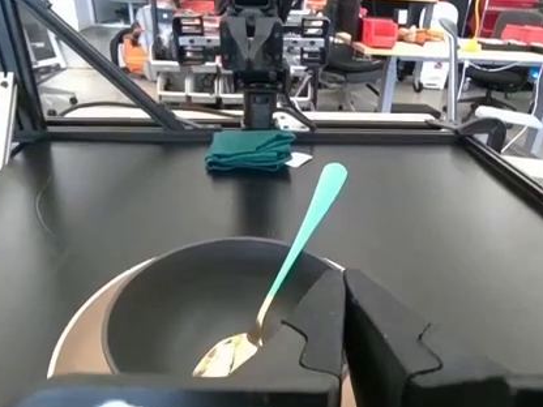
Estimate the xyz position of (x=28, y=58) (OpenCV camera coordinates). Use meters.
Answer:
(-0.353, -0.212, 0.634)

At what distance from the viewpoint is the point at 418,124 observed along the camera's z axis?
77.0 cm

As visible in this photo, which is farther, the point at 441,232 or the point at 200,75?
the point at 200,75

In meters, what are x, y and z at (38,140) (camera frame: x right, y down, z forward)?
(-0.368, -0.100, 0.688)

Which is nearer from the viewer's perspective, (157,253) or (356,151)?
(157,253)

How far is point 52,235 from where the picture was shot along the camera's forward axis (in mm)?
455

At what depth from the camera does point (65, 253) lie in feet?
1.396

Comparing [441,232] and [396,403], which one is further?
[441,232]

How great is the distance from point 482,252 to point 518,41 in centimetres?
278.8

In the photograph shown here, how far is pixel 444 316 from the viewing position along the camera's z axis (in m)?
0.353

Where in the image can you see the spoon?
(319, 200)

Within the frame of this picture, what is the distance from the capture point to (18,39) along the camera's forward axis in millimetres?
615

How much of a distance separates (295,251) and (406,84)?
4192 millimetres

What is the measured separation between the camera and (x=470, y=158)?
2.220ft

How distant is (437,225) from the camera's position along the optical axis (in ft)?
1.602

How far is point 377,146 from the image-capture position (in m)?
0.707

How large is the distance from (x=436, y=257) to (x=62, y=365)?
13.80 inches

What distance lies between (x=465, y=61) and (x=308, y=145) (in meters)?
1.915
